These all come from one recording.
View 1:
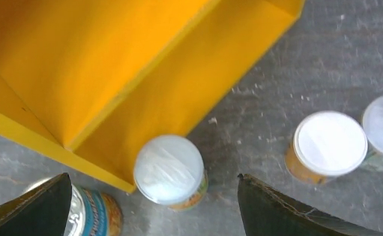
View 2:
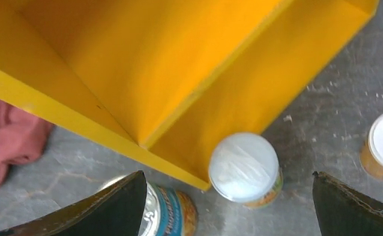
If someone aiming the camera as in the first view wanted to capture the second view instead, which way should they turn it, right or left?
left
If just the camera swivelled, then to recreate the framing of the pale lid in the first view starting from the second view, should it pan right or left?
right
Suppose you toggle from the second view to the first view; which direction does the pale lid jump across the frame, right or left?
left
